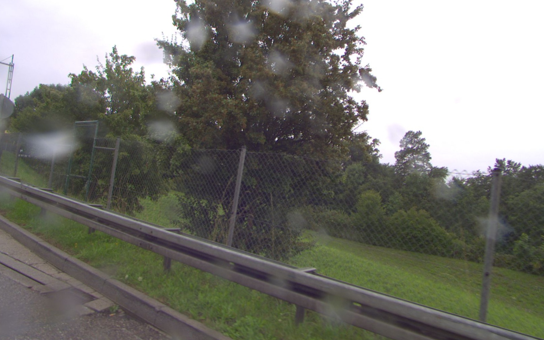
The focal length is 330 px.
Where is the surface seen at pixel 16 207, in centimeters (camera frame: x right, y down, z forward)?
(-563, 79, 710)

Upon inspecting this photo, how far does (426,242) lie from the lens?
37.3m

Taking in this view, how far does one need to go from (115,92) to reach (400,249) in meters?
33.9

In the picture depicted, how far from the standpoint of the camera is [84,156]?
18795mm

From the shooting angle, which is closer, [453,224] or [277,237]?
[277,237]

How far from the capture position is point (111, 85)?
1874cm

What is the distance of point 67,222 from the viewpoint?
6.27 m

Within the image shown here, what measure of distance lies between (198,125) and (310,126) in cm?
404

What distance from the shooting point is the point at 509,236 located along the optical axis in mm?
49105

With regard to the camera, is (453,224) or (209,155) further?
(453,224)

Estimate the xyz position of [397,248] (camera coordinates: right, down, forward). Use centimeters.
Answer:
(1472, 889, 3915)

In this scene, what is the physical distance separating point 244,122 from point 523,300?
33.4 m

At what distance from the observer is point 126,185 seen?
79.1 feet

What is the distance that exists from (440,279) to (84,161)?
3129 cm

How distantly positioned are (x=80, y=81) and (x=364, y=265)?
26652mm

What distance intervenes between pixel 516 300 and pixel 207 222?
30463 mm

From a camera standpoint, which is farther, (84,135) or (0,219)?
(84,135)

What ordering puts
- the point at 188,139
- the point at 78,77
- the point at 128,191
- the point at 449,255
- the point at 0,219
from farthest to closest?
the point at 449,255, the point at 128,191, the point at 78,77, the point at 188,139, the point at 0,219

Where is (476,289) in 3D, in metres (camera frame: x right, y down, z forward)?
(18.13, 10.27, 29.81)

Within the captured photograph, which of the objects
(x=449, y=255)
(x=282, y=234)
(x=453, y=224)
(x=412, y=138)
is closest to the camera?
(x=282, y=234)

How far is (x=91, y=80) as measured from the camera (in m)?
18.1

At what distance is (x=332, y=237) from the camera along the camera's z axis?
140ft

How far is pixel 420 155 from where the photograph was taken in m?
69.8
